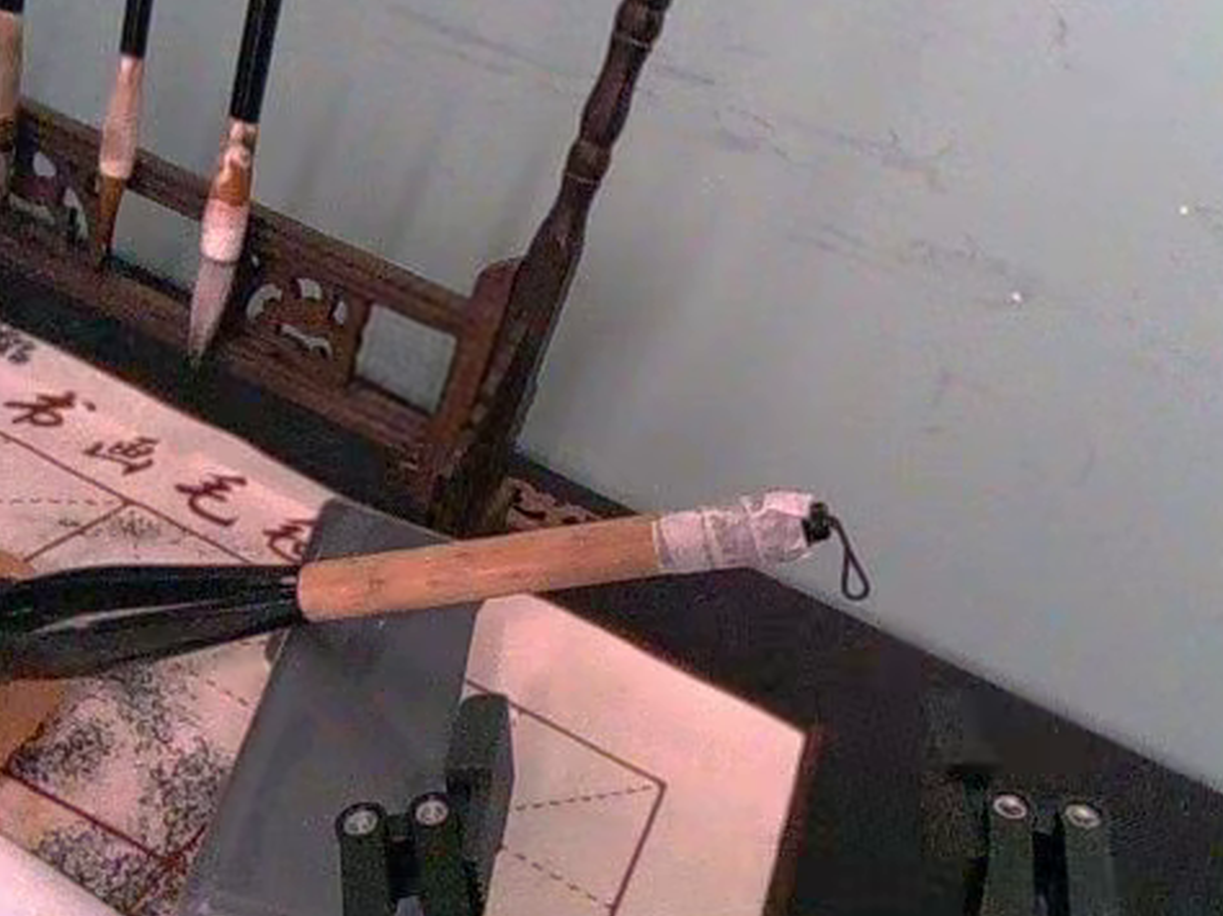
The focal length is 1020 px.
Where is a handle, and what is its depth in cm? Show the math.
Pixel: (757, 530)
Opposite edges: (301, 595), (807, 522)
Apparent size = √((807 − 301)² + (595 − 522)²) = 511 px
Actual size ≈ 11.2 cm
Distance = focal length × actual size ÷ apparent size = 1020 × 11.2 ÷ 511 = 22.4 cm
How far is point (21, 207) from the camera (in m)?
0.346
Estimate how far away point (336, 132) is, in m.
0.439
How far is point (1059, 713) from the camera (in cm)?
43.5
